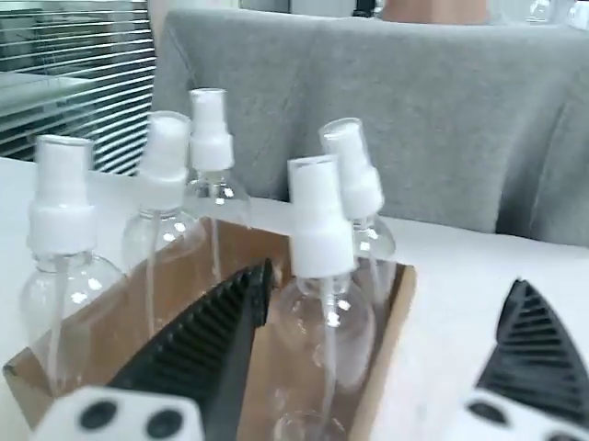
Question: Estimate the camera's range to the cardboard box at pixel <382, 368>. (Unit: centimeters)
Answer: 19 cm

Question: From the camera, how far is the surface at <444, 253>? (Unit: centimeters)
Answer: 37 cm

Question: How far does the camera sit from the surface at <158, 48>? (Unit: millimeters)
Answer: 421 mm

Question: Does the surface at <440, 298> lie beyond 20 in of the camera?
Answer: no

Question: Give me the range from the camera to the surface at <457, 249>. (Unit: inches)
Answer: 15 in

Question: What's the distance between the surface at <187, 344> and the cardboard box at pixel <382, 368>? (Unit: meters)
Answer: 0.12 m

